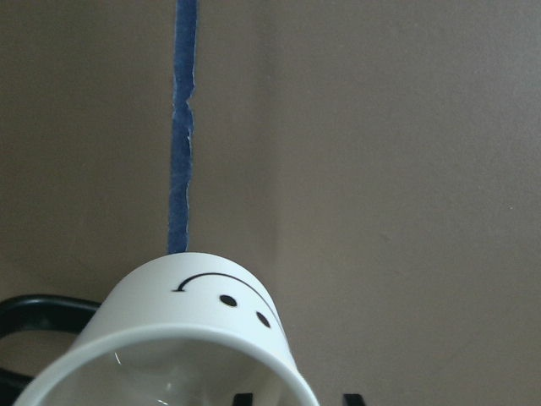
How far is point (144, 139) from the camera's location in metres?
0.178

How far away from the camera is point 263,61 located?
17.9cm

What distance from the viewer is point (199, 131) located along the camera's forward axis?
0.181m

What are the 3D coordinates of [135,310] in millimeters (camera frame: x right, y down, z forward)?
(-46, 36, 134)

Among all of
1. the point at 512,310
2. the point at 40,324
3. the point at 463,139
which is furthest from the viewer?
the point at 512,310

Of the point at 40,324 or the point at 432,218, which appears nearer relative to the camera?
the point at 40,324

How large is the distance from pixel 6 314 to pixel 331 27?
185 mm

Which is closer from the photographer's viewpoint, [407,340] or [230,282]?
[230,282]

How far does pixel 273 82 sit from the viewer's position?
0.596 feet

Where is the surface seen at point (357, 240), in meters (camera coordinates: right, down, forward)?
(0.044, 0.018, 0.201)

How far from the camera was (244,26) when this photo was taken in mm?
175

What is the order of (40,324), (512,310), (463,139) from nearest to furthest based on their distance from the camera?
(40,324) → (463,139) → (512,310)

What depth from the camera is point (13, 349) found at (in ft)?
0.611

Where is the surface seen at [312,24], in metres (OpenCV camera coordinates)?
(0.019, -0.082, 0.179)

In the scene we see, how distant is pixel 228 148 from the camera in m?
0.184

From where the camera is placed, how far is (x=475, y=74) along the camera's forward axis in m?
0.195

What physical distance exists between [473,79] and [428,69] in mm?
25

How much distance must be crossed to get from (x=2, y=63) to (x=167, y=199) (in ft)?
0.291

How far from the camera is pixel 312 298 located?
20.4cm

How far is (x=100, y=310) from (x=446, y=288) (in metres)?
0.173

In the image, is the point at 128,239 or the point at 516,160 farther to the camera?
the point at 516,160

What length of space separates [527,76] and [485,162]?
0.048m

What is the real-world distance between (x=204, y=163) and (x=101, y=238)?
6.0 centimetres
